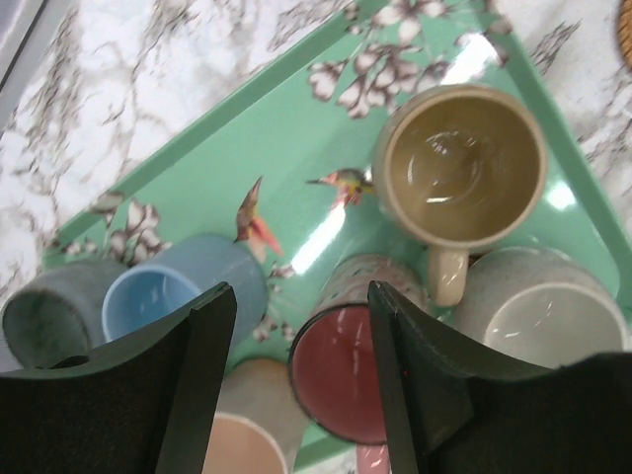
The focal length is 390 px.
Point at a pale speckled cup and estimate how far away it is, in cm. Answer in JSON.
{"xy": [567, 330], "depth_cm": 25.6}
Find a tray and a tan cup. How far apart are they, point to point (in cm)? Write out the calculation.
Tray: at (306, 120), depth ≈ 30.6 cm
Tan cup: at (459, 162), depth ≈ 28.3 cm
Gap in the image plane ≈ 11.9 cm
Depth gap = 30.6 - 28.3 = 2.3 cm
Distance = √(gap in the image plane² + depth gap²) = √(11.9² + 2.3²) = 12.1 cm
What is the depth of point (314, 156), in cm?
31.0
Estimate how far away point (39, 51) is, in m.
0.347
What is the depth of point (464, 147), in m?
0.280
